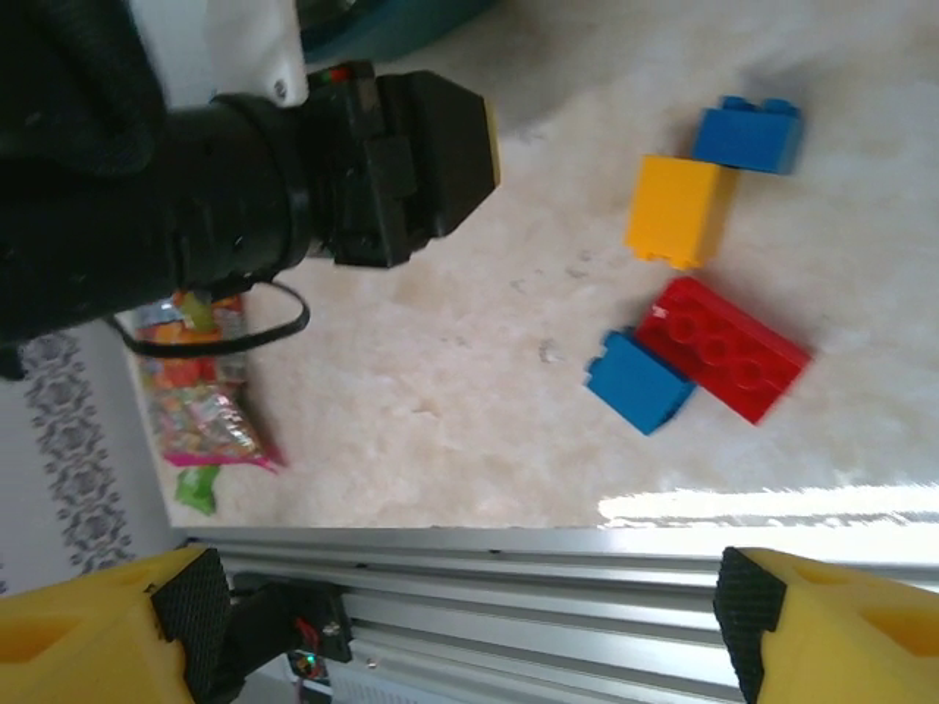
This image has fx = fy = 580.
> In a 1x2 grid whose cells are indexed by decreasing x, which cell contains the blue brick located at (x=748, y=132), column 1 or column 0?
column 0
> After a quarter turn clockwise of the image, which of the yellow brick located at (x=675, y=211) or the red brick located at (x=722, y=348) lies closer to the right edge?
the yellow brick
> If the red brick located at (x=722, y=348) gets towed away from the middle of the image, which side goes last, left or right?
left
